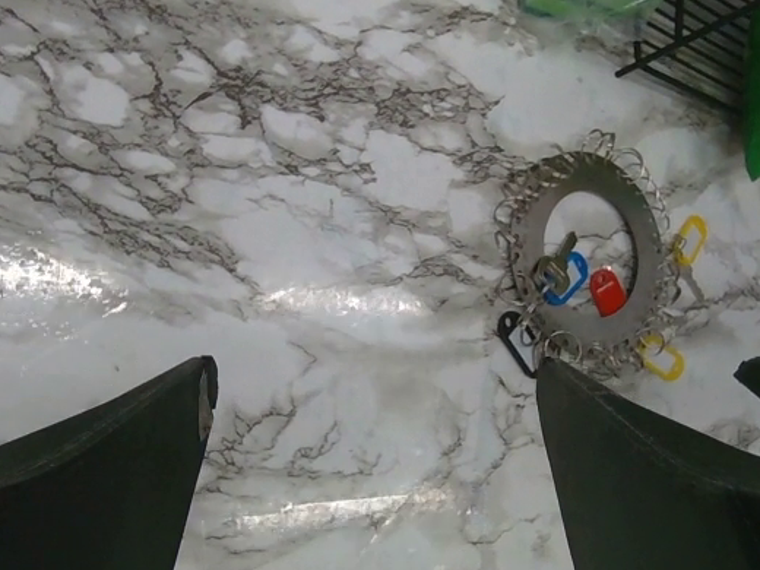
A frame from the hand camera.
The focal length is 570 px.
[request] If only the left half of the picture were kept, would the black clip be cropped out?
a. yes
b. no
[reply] a.
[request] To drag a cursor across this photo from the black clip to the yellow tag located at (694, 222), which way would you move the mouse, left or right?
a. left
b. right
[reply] b.
